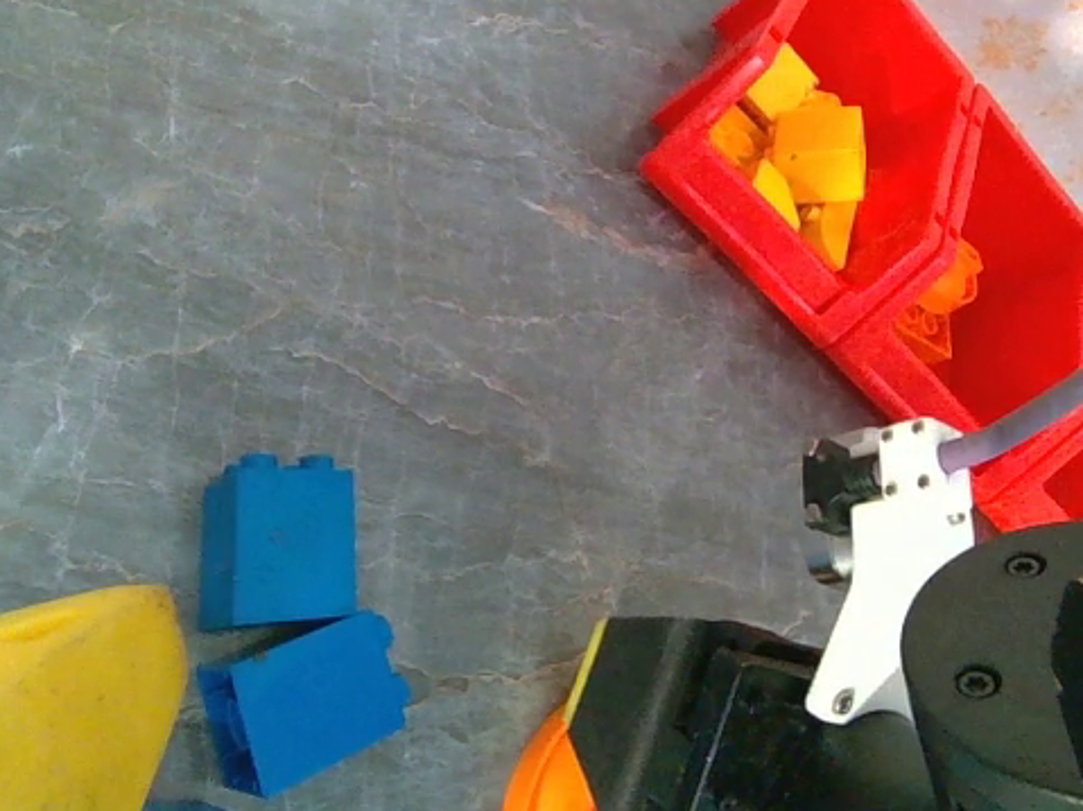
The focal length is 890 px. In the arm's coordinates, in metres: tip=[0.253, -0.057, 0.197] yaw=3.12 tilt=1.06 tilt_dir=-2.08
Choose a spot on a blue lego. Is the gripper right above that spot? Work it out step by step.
Blue lego: at (279, 527)
Where the gripper would land: (157, 672)
Gap right in the image: about 0.015 m
Gap up in the image: about 0.034 m
Image right, in the arm's axes = (cos(yaw), sin(yaw)) = (cos(3.12), sin(3.12)) = (-1.000, 0.022)
Image up, in the arm's axes = (-sin(yaw), cos(yaw)) = (-0.022, -1.000)
Move = gap right * image right + gap up * image up = 0.015 * (-1.000, 0.022) + 0.034 * (-0.022, -1.000) = (-0.016, -0.034) m
Goal = tip + move = (0.253, -0.057) + (-0.016, -0.034) = (0.237, -0.091) m
Length of the move = sqrt((-0.016)^2 + (-0.034)^2) = 0.038 m
Lined up (within 0.02 m)? 0.038 >= 0.02, so no
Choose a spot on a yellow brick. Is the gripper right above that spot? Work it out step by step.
Yellow brick: at (796, 82)
Where the gripper would land: (157, 672)
Gap right in the image: about 0.227 m
Gap up in the image: about 0.267 m
Image right, in the arm's axes = (cos(yaw), sin(yaw)) = (cos(3.12), sin(3.12)) = (-1.000, 0.022)
Image up, in the arm's axes = (-sin(yaw), cos(yaw)) = (-0.022, -1.000)
Move = gap right * image right + gap up * image up = 0.227 * (-1.000, 0.022) + 0.267 * (-0.022, -1.000) = (-0.233, -0.262) m
Goal = tip + move = (0.253, -0.057) + (-0.233, -0.262) = (0.020, -0.319) m
Length of the move = sqrt((-0.233)^2 + (-0.262)^2) = 0.351 m
Lined up (within 0.02 m)? 0.351 >= 0.02, so no
